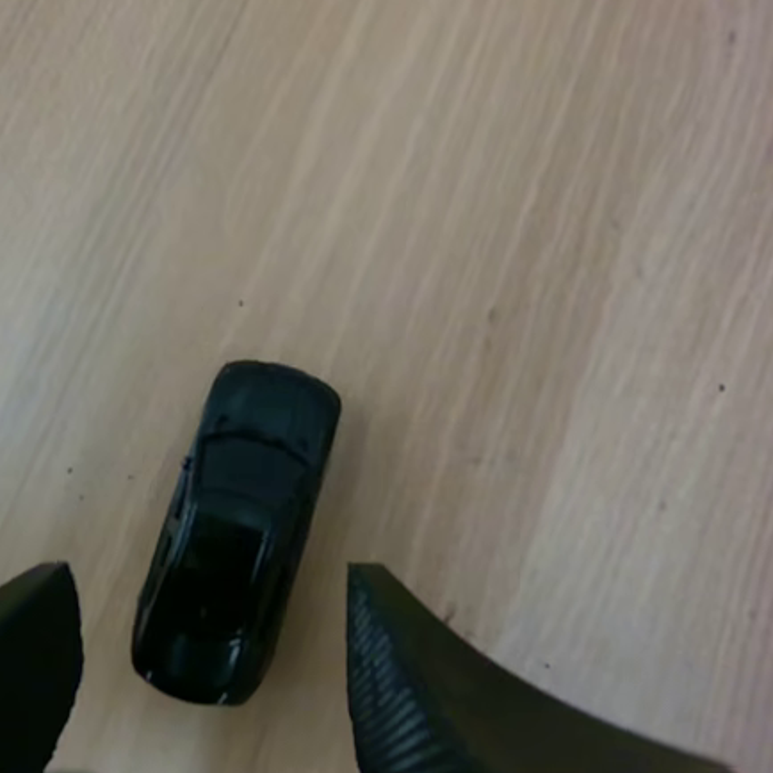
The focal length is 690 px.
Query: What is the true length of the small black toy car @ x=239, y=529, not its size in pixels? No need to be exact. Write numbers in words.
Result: Sixty-eight millimetres.
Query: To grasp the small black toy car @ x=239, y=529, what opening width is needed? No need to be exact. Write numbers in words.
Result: Twenty-seven millimetres.
